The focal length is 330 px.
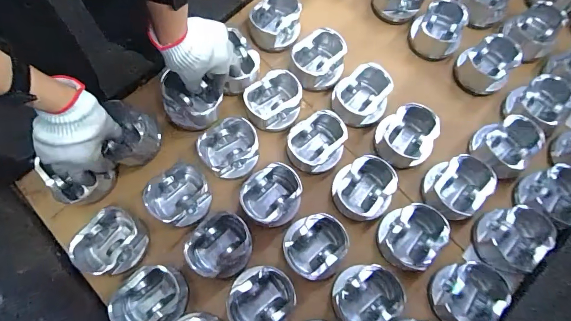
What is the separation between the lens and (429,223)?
20.91 inches

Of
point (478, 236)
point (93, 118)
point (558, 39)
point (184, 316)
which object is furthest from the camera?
point (558, 39)

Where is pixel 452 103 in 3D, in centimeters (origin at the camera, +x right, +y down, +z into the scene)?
(31.6, -10.7, 64.0)

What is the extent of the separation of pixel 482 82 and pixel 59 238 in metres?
0.763

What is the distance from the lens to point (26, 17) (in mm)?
482

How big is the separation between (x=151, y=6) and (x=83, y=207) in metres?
0.327

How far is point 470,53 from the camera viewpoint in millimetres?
605

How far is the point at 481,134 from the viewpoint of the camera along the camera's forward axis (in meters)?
0.575

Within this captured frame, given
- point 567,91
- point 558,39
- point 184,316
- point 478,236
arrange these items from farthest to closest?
1. point 558,39
2. point 567,91
3. point 478,236
4. point 184,316

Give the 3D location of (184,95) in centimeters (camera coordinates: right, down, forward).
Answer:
(-15.8, -10.1, 52.6)

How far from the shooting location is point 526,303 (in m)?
0.558

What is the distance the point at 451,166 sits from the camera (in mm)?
523

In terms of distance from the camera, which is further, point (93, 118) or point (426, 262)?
point (426, 262)

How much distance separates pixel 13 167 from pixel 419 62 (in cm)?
73.5

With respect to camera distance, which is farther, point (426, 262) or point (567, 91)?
point (567, 91)

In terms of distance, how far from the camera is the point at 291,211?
0.528 metres

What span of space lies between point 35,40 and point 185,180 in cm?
30.0

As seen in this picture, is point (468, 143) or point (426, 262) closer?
point (426, 262)

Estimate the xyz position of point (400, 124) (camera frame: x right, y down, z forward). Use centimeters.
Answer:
(18.4, -5.7, 54.0)

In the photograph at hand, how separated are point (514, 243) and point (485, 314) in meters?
0.127

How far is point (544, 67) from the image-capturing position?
64.2cm

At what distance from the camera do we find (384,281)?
1.643 ft

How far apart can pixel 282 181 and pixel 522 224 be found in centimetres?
39.3
